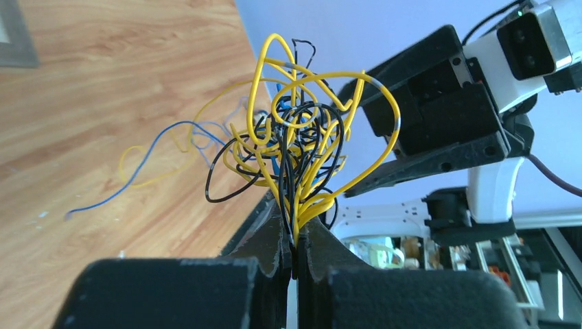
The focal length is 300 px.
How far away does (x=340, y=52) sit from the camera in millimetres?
772

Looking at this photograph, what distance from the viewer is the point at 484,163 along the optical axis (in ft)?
0.735

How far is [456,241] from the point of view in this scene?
51.6 cm

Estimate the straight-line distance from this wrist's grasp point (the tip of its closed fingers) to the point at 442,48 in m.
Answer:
0.162

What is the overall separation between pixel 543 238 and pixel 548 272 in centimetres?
40.4

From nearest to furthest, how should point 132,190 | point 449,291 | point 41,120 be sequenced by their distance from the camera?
point 449,291 < point 41,120 < point 132,190

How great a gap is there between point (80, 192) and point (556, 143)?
950mm

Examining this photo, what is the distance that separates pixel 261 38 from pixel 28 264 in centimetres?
71.8

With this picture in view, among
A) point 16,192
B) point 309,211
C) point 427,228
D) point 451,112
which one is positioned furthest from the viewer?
point 427,228

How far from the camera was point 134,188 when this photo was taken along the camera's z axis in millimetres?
400

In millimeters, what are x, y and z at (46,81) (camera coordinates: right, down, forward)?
(-277, -96, 326)

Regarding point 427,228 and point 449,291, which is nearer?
point 449,291

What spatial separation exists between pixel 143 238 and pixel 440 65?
403 mm

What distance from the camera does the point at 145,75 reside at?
44.6cm

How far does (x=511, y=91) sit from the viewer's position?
0.219 meters

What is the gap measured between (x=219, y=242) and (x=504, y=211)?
1.563 ft

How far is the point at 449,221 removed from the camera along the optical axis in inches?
20.43

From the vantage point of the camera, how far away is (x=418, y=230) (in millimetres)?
542

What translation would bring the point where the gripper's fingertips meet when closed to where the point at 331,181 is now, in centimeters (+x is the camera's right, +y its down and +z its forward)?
(11.6, 2.8, 80.7)

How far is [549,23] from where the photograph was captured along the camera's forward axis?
0.577 ft

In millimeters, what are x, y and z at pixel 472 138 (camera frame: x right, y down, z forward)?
(139, -23, 232)

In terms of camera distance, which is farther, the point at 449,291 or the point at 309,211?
the point at 309,211

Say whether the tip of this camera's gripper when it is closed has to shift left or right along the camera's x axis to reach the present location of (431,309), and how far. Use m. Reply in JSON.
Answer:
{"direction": "right", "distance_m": 0.016}

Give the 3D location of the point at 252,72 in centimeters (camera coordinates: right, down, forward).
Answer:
(-10.9, -23.6, 73.5)

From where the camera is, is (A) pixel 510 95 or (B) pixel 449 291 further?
(A) pixel 510 95

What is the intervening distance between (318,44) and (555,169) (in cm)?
67.6

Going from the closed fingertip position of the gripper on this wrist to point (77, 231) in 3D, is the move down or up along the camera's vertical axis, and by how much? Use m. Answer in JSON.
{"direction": "down", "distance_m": 0.055}
